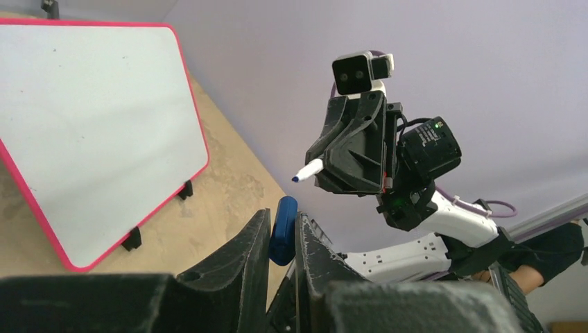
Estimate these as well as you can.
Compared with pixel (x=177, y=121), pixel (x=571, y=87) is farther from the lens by 8.4 cm.
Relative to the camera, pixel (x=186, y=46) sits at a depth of 85.6 cm.
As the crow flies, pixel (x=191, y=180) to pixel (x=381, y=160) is 46.0 cm.
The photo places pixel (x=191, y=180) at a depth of 62.2 cm.
